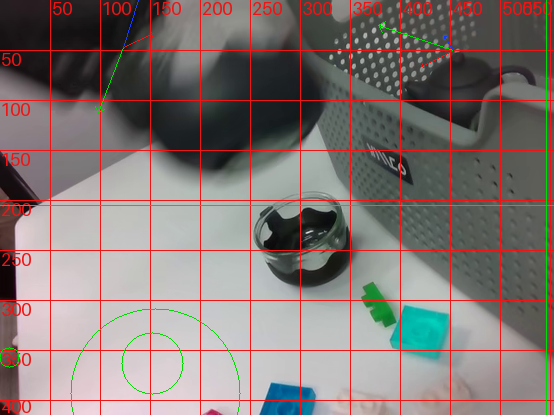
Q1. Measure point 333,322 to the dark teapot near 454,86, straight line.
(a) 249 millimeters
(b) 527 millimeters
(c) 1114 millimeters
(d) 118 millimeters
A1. (a) 249 millimeters

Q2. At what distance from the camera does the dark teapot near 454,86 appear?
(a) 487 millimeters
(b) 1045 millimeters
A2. (a) 487 millimeters

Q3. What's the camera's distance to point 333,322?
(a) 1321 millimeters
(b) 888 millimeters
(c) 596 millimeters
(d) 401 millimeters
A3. (d) 401 millimeters

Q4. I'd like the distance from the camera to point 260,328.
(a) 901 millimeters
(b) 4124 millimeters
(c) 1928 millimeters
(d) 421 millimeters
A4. (d) 421 millimeters

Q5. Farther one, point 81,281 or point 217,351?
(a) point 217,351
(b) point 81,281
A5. (b) point 81,281

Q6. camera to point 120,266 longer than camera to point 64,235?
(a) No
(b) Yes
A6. (a) No

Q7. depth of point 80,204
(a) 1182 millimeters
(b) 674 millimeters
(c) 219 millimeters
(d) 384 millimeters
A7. (b) 674 millimeters

